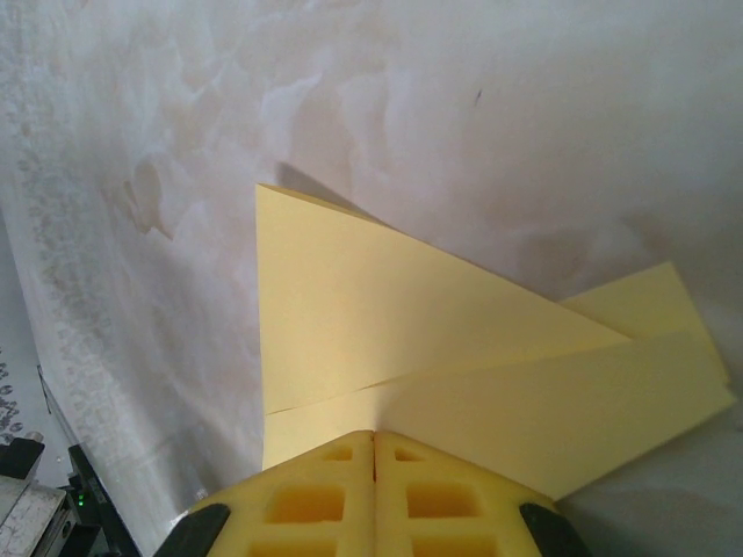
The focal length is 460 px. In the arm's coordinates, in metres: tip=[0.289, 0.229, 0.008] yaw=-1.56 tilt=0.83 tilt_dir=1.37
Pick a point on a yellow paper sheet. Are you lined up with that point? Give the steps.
Yellow paper sheet: pixel (553, 424)
Spot straight below the gripper: (380, 452)
Gap right in the picture ≈ 0.034 m
Gap up in the picture ≈ 0.023 m
Picture right, in the arm's axes = (cos(yaw), sin(yaw)) = (cos(-1.56), sin(-1.56)) = (0.011, -1.000)
Picture up, in the arm's axes = (-sin(yaw), cos(yaw)) = (1.000, 0.011)
Move = gap right × picture right + gap up × picture up = 0.034 × (0.011, -1.000) + 0.023 × (1.000, 0.011) = (0.023, -0.034) m
Goal = tip + move = (0.289, 0.229) + (0.023, -0.034) = (0.312, 0.195) m
Length of the move = √(0.023² + (-0.034)²) = 0.041 m
Lined up (within 0.02 m)? 0.041 ≥ 0.02, so no
